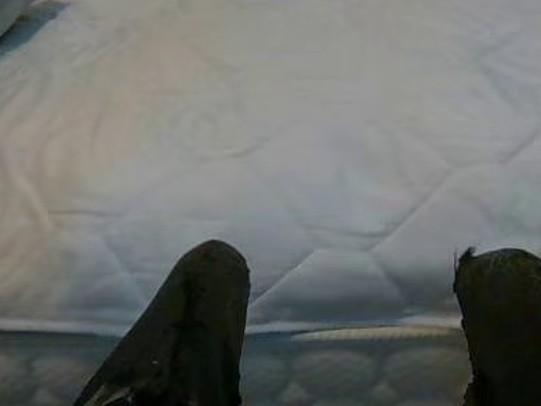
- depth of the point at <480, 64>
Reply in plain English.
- I'd say 44.7 cm.
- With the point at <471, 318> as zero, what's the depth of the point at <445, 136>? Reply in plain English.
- My estimate is 29.9 cm.
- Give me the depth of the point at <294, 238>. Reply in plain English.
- About 36.5 cm.
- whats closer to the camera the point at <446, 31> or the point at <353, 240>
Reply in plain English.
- The point at <353, 240>, by the look of it.
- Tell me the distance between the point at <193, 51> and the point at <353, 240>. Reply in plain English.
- 28.0 cm or so.
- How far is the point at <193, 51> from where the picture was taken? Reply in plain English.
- Looks like 54.0 cm.
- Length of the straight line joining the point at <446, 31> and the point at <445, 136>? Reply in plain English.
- Roughly 15.8 cm.
